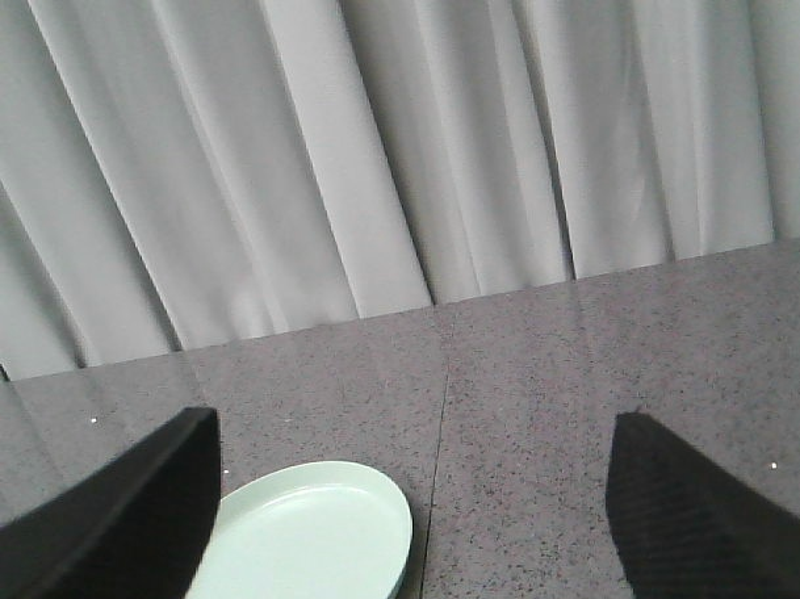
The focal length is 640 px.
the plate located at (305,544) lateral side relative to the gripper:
Left
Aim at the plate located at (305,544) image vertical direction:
Down
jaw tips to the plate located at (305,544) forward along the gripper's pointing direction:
26.7 centimetres
